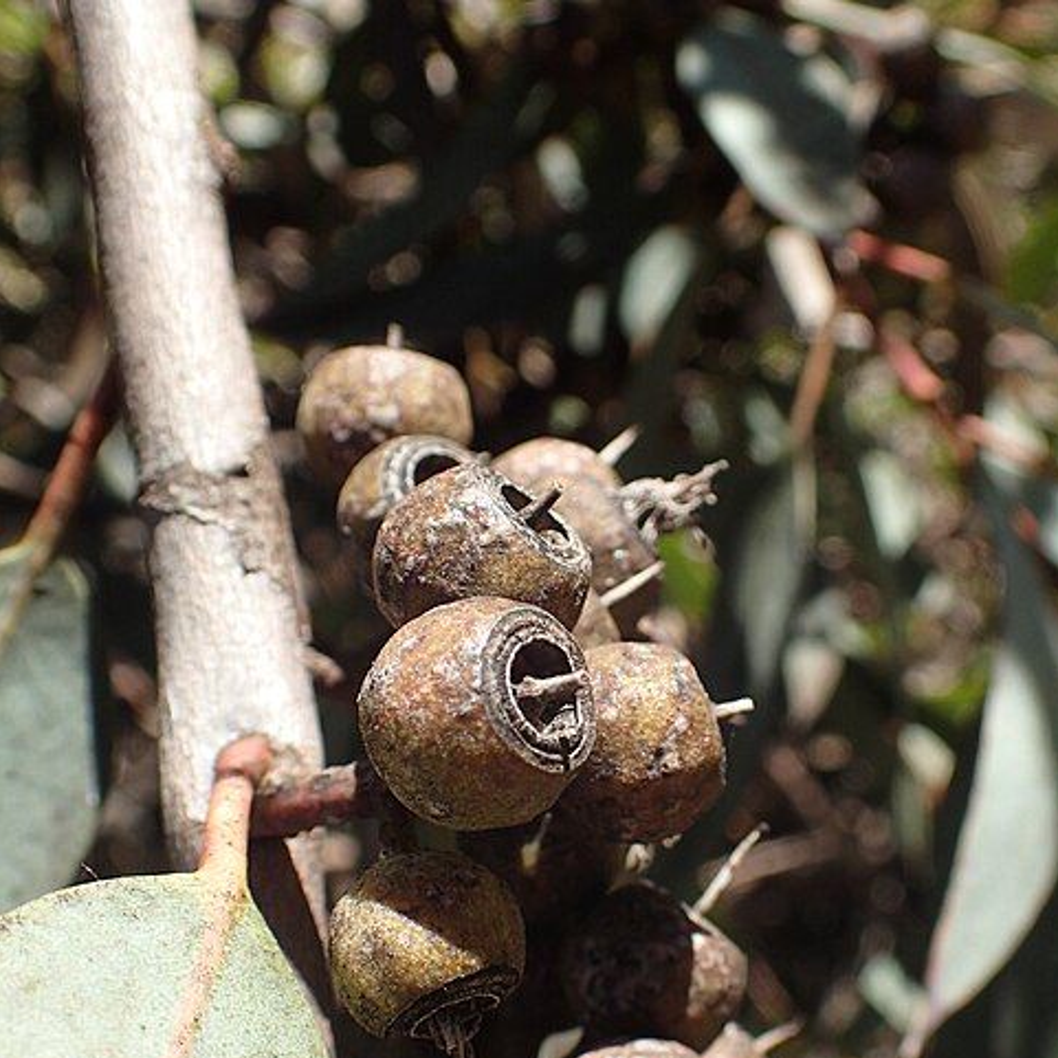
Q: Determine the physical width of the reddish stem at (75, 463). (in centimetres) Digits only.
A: 0.2
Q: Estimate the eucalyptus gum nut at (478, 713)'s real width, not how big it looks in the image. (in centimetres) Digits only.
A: 1.1
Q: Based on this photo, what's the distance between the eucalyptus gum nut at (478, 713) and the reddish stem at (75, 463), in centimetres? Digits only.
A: 4.4
